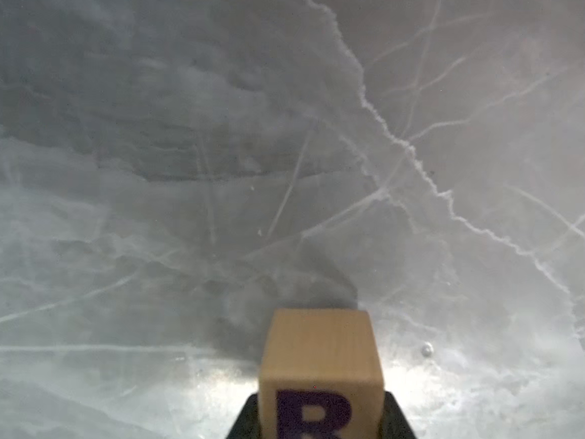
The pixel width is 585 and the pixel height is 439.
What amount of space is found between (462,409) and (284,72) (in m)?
0.118

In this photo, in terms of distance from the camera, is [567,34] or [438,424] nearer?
[567,34]

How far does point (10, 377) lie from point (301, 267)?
93 mm

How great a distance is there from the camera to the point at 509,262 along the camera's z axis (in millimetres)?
103

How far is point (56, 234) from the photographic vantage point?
0.104 m

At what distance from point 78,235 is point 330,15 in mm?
92

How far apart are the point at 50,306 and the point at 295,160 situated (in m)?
0.082

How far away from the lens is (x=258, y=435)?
8.0cm

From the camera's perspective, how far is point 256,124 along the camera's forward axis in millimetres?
98

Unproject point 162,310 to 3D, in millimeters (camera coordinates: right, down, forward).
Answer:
(-39, 26, 107)

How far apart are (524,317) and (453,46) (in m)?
0.085

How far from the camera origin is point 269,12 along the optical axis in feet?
0.306

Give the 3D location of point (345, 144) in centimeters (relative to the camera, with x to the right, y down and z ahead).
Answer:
(1.6, -2.1, 9.8)

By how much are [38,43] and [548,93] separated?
14.4cm

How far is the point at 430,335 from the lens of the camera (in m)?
0.107

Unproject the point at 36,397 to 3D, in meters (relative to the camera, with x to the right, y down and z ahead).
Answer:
(-0.077, 0.051, 0.112)

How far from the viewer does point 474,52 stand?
9.3 centimetres

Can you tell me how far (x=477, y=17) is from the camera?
0.301 feet

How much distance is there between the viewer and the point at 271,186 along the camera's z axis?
10.1 centimetres
